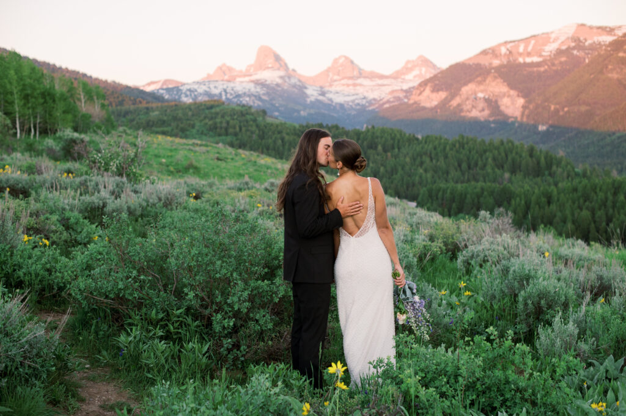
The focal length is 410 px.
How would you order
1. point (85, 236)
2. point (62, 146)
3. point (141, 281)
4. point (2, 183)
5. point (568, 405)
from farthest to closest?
1. point (62, 146)
2. point (2, 183)
3. point (85, 236)
4. point (141, 281)
5. point (568, 405)

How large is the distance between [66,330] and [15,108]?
3069cm

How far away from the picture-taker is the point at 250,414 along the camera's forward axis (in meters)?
2.38

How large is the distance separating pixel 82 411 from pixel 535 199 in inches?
2319

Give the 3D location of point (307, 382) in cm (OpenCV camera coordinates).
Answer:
(-4, 124, 290)

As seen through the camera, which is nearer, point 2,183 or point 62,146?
point 2,183

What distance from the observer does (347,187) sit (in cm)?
360

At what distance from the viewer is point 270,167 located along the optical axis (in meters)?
31.5

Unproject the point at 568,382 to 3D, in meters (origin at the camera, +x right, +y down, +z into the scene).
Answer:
(2.00, 1.36, 3.19)

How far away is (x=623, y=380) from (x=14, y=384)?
4614 mm

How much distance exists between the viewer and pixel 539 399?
8.79 feet

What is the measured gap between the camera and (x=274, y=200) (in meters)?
11.4

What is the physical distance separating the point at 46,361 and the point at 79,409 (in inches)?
18.4

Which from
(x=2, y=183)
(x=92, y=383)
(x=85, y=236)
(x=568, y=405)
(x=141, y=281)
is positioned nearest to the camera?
(x=568, y=405)

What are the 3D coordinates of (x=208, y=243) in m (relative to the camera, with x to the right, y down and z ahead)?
(-1.12, 0.38, 4.39)

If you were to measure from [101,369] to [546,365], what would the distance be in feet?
13.5

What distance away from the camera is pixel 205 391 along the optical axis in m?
2.79

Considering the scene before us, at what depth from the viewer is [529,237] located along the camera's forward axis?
985 cm

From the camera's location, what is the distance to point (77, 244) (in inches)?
253

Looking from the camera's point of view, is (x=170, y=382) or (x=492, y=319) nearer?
(x=170, y=382)

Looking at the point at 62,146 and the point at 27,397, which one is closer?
the point at 27,397

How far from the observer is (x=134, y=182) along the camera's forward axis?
11.8 metres

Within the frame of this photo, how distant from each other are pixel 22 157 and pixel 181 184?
258 inches
